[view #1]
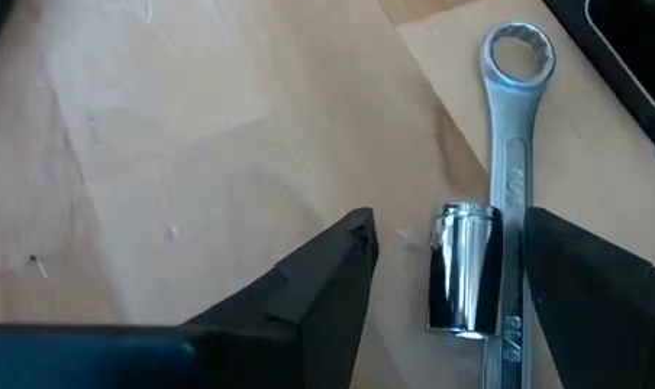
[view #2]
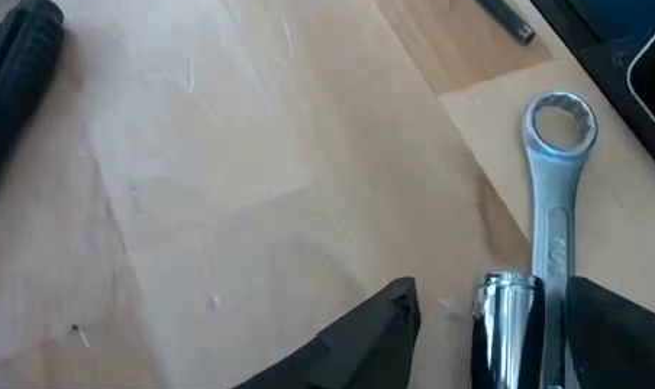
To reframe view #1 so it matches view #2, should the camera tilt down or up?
Up.
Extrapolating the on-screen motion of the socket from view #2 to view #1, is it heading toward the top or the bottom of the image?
The top.
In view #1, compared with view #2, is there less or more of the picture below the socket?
More.
